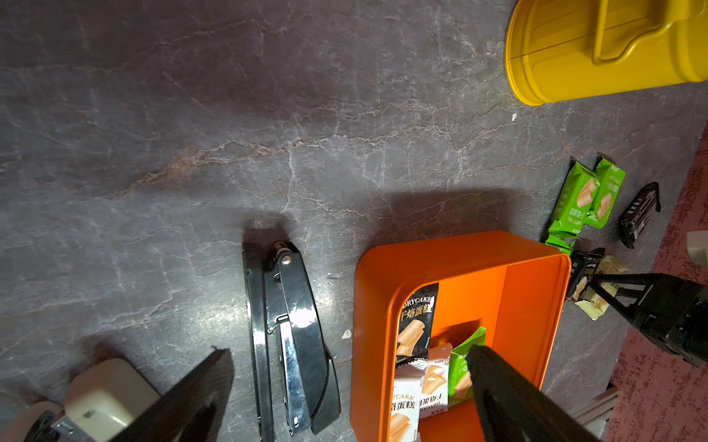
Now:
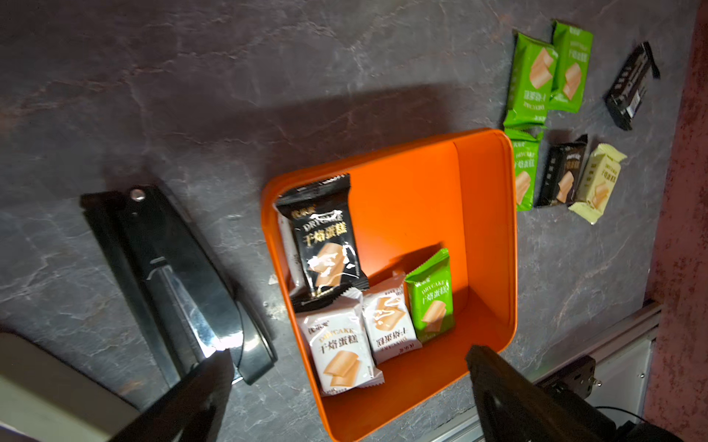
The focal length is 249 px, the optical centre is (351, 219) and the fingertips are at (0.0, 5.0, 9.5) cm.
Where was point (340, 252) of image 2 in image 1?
[420, 328]
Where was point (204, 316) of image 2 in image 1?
[299, 369]
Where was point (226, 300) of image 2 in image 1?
[321, 357]
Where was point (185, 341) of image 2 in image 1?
[279, 391]
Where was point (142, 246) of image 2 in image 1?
[274, 303]
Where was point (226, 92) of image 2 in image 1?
[359, 171]
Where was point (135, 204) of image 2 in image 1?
[280, 266]
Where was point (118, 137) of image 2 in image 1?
[266, 195]
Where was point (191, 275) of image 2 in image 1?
[303, 333]
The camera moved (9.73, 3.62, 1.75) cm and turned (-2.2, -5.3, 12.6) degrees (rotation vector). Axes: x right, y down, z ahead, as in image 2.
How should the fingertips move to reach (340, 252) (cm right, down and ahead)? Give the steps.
Same point in image 1: (420, 328)
Lens distortion: small
With the camera's turn undone = (420, 328) rotated by (2.2, 5.3, -12.6) degrees = (466, 300)
Disparity in x = 466 - 340 = 126 px
Pixels from centre = 466 - 351 = 115 px
Depth = (focal length * move right - pixels from centre * move ahead) / disparity = (249 * 9.73 - 115 * 1.75) / 126 = (2422.77 - 201.25) / 126 = 2221.52 / 126 = 17.6 cm
Right of the camera = (x - centre x) * depth / focal length = (340 - 351) * 17.6 / 249 = -0.8 cm
Down from the camera = (y - centre y) * depth / focal length = (252 - 219) * 17.6 / 249 = 2.3 cm
From the fingertips = (right, down, depth) - fingertips = (-0.8, 2.3, 17.6) - (0.0, 5.0, 9.5) = (-0.8, -2.7, 8.1) cm
Is that point where the fingertips would close? no
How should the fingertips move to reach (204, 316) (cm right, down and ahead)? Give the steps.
Same point in image 1: (299, 369)
Lens distortion: small
With the camera's turn undone = (299, 369) rotated by (2.2, 5.3, -12.6) degrees = (355, 360)
Disparity in x = 355 - 204 = 151 px
Pixels from centre = 355 - 351 = 4 px
Depth = (focal length * move right - pixels from centre * move ahead) / disparity = (249 * 9.73 - 4 * 1.75) / 151 = (2422.77 - 7) / 151 = 2415.77 / 151 = 16.0 cm
Right of the camera ≈ -9.4 cm
Down from the camera ≈ 5.9 cm
From the fingertips = (right, down, depth) - fingertips = (-9.4, 5.9, 16.0) - (0.0, 5.0, 9.5) = (-9.4, 0.9, 6.5) cm
Is that point where the fingertips would close? no
